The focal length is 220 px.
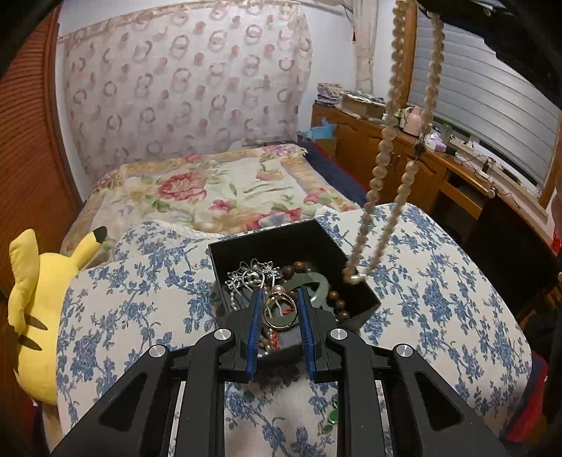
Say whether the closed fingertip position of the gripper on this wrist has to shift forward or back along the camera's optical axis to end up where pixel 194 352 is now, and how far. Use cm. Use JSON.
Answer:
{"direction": "back", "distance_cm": 6.5}

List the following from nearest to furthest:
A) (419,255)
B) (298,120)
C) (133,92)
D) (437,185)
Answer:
(419,255), (437,185), (133,92), (298,120)

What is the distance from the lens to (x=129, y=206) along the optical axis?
0.791m

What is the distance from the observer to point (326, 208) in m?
0.839

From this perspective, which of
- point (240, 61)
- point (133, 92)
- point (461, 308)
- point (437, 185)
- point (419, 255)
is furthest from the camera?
point (240, 61)

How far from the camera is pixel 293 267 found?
246mm

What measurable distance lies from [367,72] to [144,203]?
2.121 m

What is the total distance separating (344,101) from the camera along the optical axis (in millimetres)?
1558

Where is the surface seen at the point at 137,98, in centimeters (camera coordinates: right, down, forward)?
(-119.8, -117.8, 122.0)

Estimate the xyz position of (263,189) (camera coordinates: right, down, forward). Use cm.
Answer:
(-8.0, -22.7, 96.4)

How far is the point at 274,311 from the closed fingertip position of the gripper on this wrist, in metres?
0.079

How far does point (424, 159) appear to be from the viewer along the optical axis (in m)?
1.081

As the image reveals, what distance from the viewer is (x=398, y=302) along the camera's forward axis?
240 mm

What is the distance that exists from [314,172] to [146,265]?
1.027 metres

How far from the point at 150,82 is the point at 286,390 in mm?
2068

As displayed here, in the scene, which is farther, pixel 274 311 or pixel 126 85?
pixel 126 85

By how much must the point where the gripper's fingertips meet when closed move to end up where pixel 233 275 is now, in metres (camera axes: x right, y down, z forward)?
(-0.055, 0.006, 0.111)

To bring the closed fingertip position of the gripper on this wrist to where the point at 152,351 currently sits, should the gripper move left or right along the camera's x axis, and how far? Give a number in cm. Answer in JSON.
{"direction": "left", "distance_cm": 4.8}

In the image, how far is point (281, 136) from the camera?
198.5 centimetres

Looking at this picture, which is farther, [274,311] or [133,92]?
[133,92]

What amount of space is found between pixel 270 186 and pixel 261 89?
1308mm

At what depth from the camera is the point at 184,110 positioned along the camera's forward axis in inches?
59.11

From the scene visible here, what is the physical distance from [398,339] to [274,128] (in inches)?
83.33

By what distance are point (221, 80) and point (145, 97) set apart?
0.680 meters

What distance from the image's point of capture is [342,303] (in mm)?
204

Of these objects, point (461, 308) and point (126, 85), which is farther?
point (126, 85)

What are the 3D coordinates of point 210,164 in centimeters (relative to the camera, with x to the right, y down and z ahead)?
(-39.7, -42.4, 113.2)
